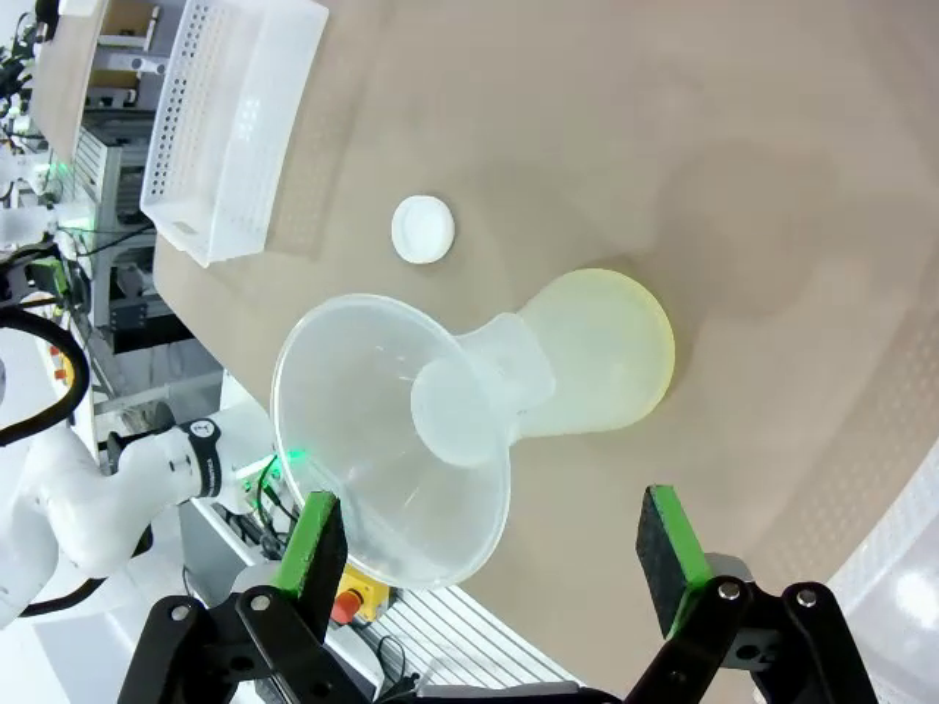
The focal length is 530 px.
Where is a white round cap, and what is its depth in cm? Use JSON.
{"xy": [421, 223], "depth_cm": 40.2}
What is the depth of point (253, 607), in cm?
9.6
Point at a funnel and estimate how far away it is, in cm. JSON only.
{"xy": [402, 414], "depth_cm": 21.9}
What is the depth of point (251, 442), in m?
0.759
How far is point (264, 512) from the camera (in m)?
0.787
